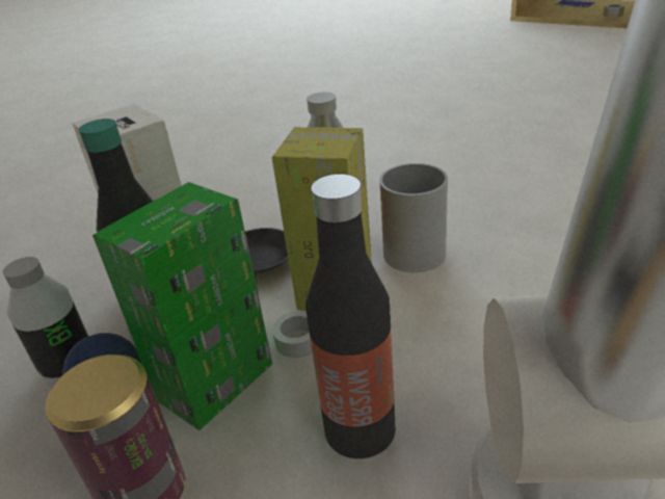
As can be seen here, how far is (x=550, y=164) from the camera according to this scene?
0.839m

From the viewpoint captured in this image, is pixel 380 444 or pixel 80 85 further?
pixel 80 85

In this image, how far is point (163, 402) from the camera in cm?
52.6

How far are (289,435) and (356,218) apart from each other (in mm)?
223

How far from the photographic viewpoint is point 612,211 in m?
0.220

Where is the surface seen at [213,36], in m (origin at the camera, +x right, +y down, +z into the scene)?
(-0.329, -0.588, 1.618)

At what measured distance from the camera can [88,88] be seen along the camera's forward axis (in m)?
1.333

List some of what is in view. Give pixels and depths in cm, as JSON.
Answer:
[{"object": "bottle", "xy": [43, 317], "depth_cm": 51.5}, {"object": "box", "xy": [189, 298], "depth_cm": 44.8}, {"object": "can", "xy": [115, 430], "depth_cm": 37.5}, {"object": "mug", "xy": [414, 216], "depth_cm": 61.8}]

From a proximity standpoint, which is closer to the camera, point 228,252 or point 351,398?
point 351,398

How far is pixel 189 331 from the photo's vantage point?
45.8 cm

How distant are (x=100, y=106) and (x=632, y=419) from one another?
1.194m

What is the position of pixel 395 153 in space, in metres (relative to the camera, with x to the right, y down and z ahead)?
(0.098, -0.150, 0.915)

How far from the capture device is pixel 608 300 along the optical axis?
24.4cm

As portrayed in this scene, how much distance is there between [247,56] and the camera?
1.429 metres

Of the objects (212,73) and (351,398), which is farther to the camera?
(212,73)

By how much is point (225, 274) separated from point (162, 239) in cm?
7.1

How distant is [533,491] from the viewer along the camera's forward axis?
0.375 m

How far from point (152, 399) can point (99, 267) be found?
37.3cm
